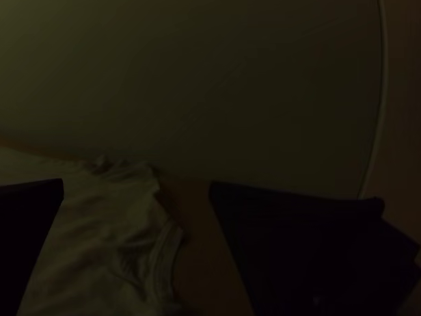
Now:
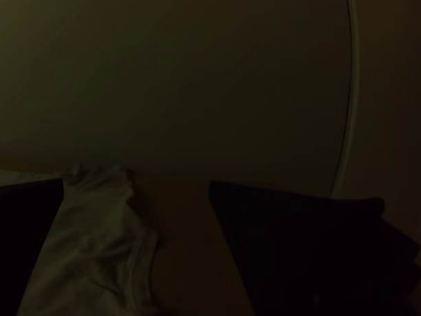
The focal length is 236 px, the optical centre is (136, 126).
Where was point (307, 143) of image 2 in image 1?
[332, 158]
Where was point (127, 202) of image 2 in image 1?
[154, 195]
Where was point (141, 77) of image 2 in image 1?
[177, 73]
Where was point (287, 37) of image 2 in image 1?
[322, 48]
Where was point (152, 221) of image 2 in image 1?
[177, 217]
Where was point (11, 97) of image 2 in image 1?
[42, 81]
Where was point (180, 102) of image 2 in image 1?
[213, 103]
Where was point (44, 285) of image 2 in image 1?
[58, 270]
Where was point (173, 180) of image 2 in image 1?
[199, 181]
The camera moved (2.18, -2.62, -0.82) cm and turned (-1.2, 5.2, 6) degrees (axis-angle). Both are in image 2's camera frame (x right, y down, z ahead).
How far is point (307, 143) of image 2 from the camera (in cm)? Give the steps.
Match in image 1: (332, 158)
Lens distortion: too large to triangulate
Estimated depth ~ 51.8 cm
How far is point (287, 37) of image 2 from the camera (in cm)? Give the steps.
Match in image 1: (322, 48)
Lens distortion: too large to triangulate
Estimated depth ~ 46.7 cm
